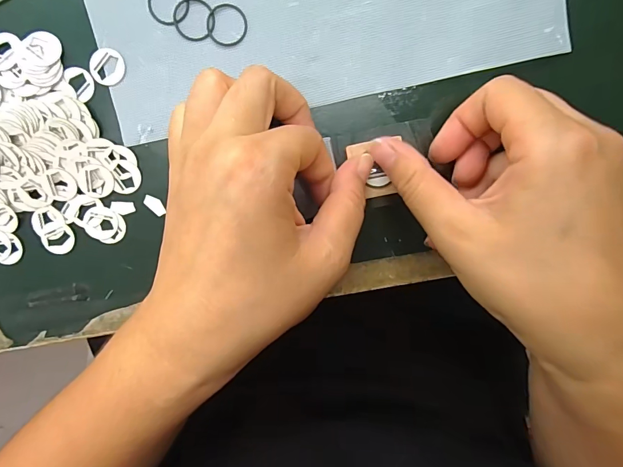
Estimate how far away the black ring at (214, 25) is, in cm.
19.3
